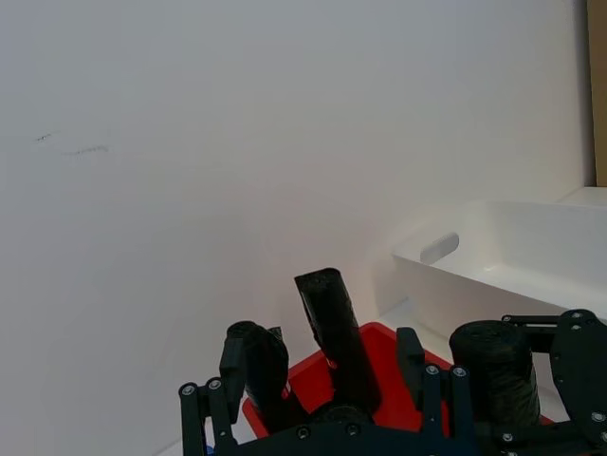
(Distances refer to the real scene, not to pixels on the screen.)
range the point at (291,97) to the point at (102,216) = 250mm
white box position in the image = (512,257)
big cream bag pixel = not visible
